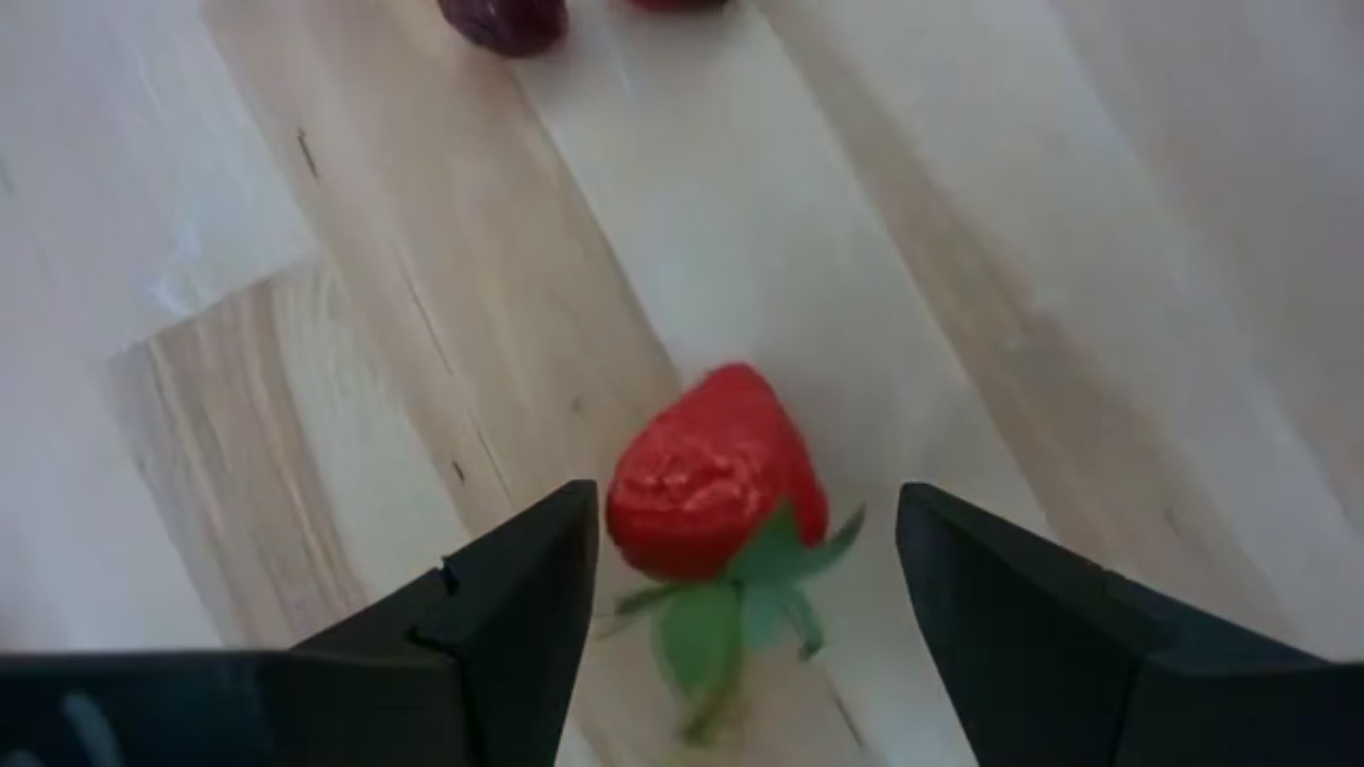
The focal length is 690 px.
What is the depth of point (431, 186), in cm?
11.8
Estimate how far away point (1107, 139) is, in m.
0.123
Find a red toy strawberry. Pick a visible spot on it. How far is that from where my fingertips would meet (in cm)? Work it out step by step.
Where the fingertips would meet: pixel (752, 511), depth ≈ 11.0 cm
Red toy strawberry: pixel (717, 508), depth ≈ 10.3 cm
Ahead = object depth − fingertip depth = 10.3 − 11.0 = -0.7 cm
Right of the fingertips ≈ -0.6 cm
Down from the fingertips ≈ -0.2 cm
Straight-line distance = √(ahead² + right² + down²) = √((-0.7)² + (-0.6)² + (-0.2)²) = 0.9 cm
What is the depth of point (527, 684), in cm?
7.3
